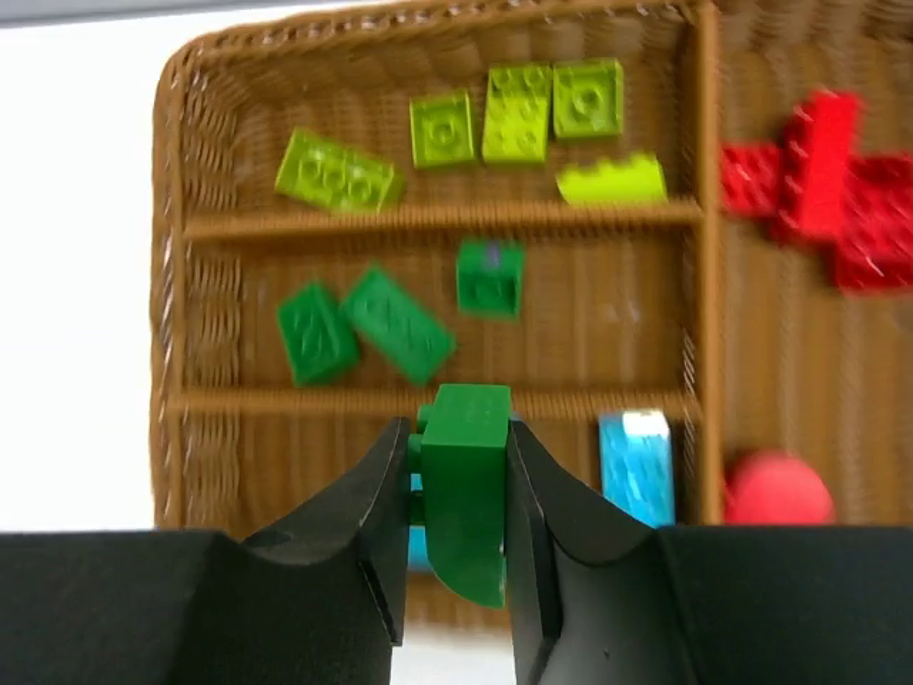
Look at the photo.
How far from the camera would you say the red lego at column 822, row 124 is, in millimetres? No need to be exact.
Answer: Roughly 243 mm
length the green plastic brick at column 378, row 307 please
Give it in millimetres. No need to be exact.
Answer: Roughly 65 mm
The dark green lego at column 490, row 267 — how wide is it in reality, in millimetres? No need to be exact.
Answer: Roughly 32 mm
